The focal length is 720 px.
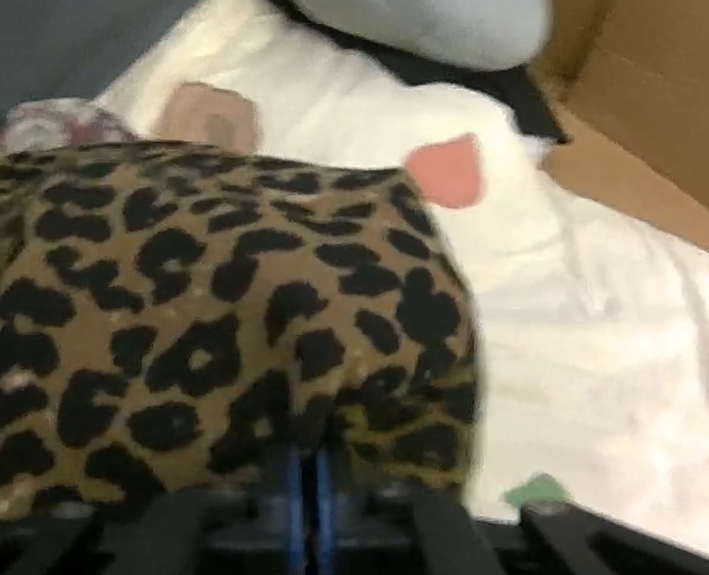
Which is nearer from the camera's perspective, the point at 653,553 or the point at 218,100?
the point at 653,553

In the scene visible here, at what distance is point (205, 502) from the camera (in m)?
0.100

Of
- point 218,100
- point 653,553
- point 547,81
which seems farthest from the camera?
point 547,81

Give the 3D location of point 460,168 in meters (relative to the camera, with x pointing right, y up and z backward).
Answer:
(0.075, 0.083, -0.493)

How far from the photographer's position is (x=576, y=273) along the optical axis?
52.3cm

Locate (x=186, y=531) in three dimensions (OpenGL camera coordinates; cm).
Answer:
(-2.2, -3.2, -8.8)

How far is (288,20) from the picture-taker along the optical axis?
524 millimetres

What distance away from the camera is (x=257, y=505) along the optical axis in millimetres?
105

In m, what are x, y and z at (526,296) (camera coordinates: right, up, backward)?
(0.121, -0.006, -0.496)

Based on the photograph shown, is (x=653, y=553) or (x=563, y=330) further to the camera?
(x=563, y=330)

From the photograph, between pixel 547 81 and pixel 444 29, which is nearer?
pixel 444 29

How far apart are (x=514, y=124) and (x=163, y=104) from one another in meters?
0.287

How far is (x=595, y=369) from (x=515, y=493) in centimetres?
11.8

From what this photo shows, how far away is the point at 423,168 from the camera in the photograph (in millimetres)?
481

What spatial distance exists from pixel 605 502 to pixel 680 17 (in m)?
0.422

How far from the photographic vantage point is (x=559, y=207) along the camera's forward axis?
1.820ft

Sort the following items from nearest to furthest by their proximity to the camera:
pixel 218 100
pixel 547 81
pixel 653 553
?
pixel 653 553 → pixel 218 100 → pixel 547 81

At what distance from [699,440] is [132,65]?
0.466 metres

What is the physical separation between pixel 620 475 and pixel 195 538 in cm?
38.9

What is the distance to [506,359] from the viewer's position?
1.492 ft

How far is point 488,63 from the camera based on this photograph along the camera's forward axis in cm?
53.6

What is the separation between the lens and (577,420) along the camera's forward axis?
43.6 centimetres

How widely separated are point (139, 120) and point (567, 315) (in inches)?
12.69
